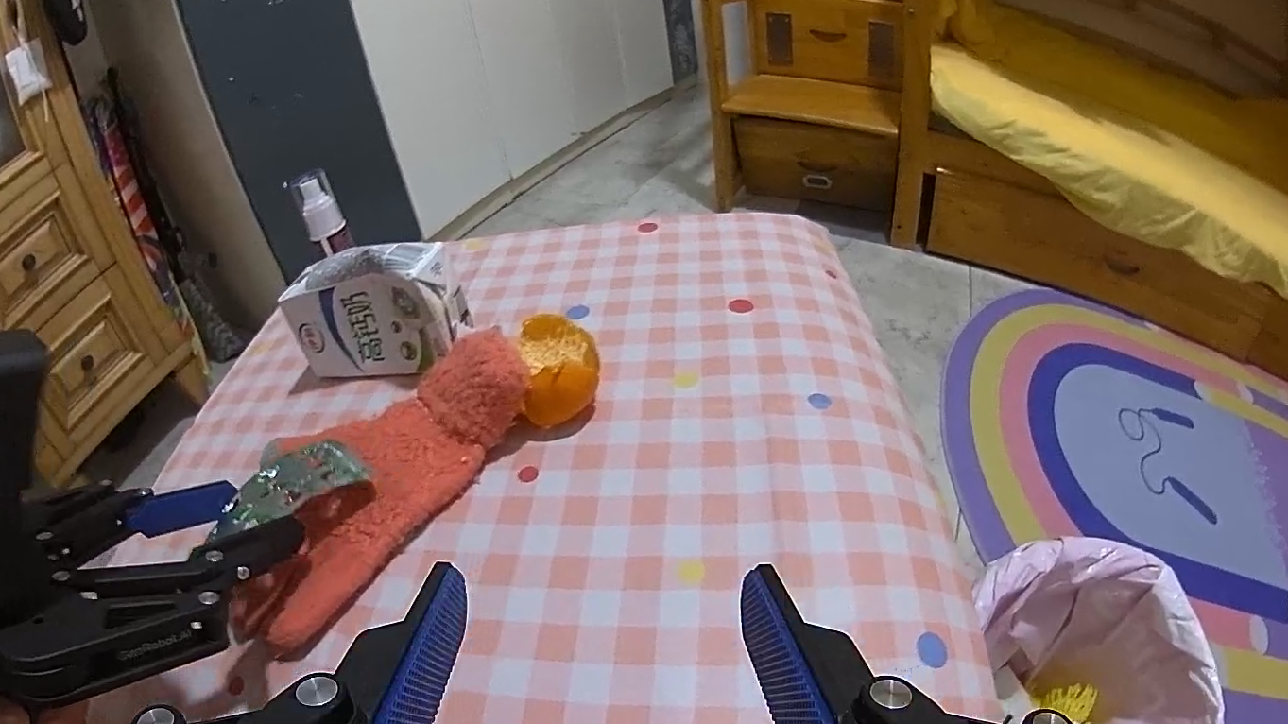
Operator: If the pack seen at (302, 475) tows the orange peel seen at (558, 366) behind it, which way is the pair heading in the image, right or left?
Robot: left
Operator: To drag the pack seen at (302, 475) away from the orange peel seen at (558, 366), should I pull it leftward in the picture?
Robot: yes
